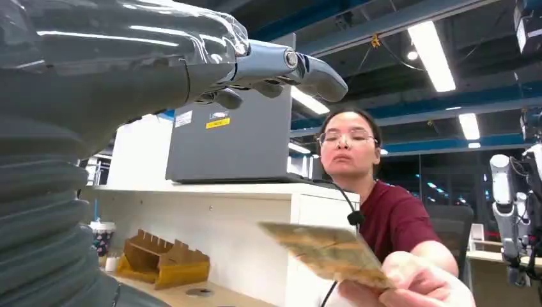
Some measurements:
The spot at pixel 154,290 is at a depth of 62.5 centimeters.
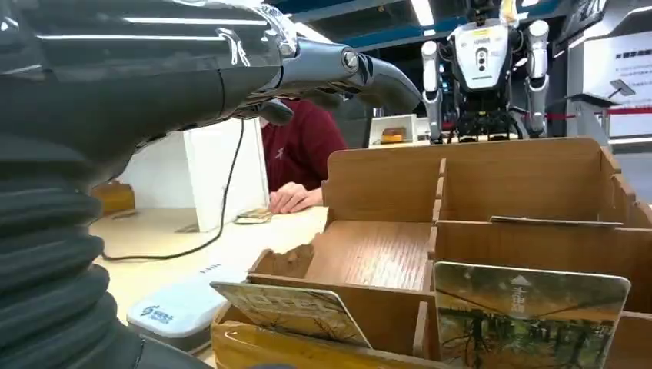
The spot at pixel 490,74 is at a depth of 163.9 centimeters.
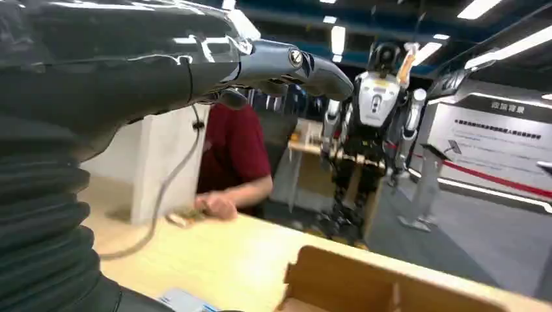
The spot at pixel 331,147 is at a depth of 207.1 centimeters.
